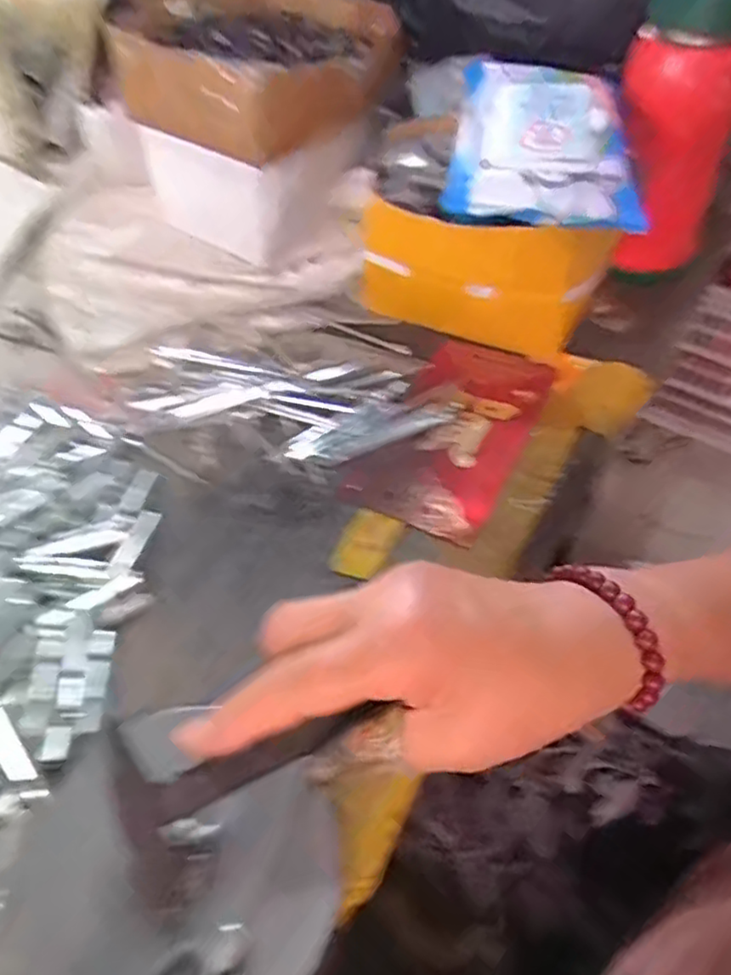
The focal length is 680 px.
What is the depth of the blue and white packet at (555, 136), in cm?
41.4
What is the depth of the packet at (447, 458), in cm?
43.0
